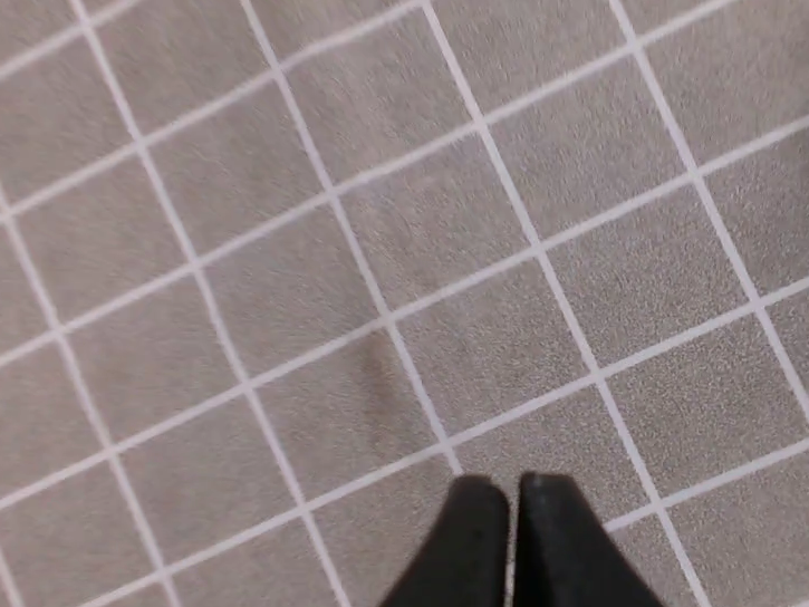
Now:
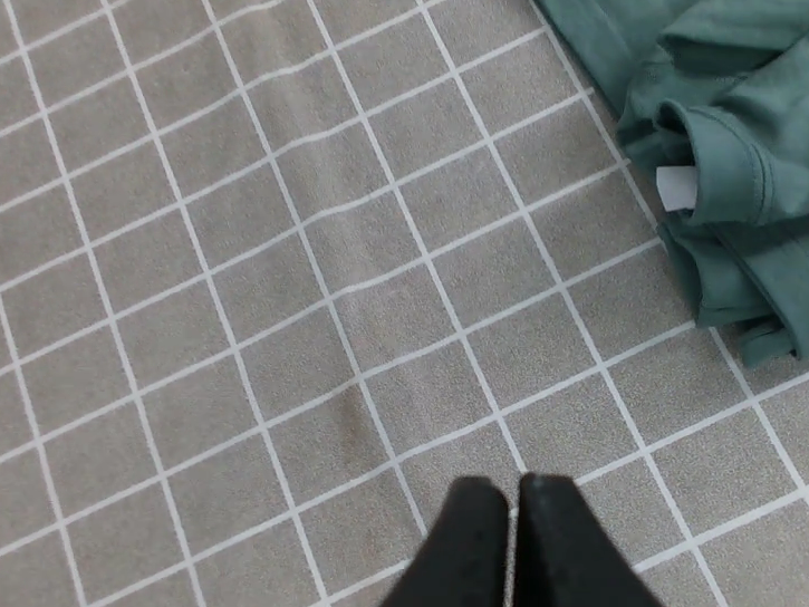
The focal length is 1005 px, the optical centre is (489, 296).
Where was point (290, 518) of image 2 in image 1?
[299, 517]
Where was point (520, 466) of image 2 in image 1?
[632, 454]
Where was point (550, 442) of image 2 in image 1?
[677, 419]
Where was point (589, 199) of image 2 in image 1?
[743, 26]
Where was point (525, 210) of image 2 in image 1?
[636, 45]
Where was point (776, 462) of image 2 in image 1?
out of view
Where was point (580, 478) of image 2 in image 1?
[721, 474]
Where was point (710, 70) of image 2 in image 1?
out of view
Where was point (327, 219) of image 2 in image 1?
[320, 59]
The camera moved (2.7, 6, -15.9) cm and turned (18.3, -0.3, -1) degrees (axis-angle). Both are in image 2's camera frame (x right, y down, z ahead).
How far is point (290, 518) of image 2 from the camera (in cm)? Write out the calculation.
In image 1: (299, 517)
Lens distortion: small
Corrected for the turn = (299, 517) rotated by (-18.3, 0.3, 1) degrees = (272, 888)
Parallax in y = 888 - 518 = 370 px
Pixels from centre = 888 - 296 = 592 px
Depth = (focal length · move down - pixels from centre · move ahead) / parallax = (1005 · 6 - 592 · (-15.9)) / 370 = (6030 - (-9412.8)) / 370 = 15442.8 / 370 = 41.7 cm
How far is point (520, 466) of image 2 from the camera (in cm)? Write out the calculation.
In image 1: (632, 454)
Lens distortion: small
Corrected for the turn = (632, 454) rotated by (-18.3, 0.3, 1) degrees = (648, 817)
Parallax in y = 817 - 466 = 351 px
Pixels from centre = 817 - 296 = 521 px
Depth = (focal length · move down - pixels from centre · move ahead) / parallax = (1005 · 6 - 521 · (-15.9)) / 351 = (6030 - (-8283.9)) / 351 = 14313.9 / 351 = 40.8 cm
